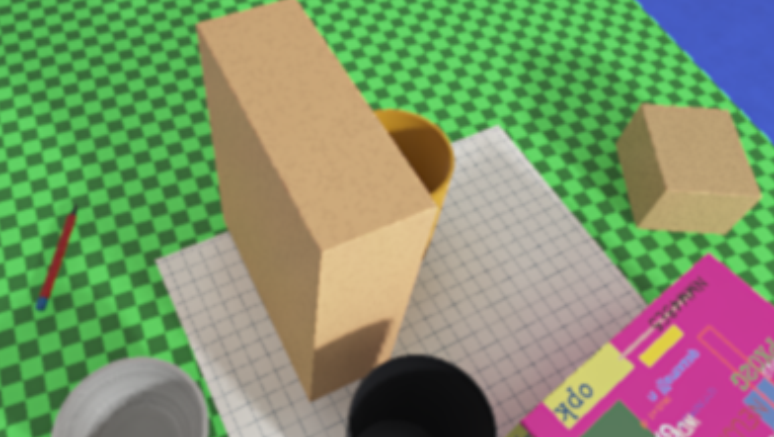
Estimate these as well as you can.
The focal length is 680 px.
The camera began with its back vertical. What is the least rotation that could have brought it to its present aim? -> 56°
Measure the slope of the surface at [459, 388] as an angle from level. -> 88°
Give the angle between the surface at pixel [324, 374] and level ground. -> 90°
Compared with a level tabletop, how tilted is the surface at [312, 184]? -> 0°
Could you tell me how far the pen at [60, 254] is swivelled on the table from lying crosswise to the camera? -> 88°
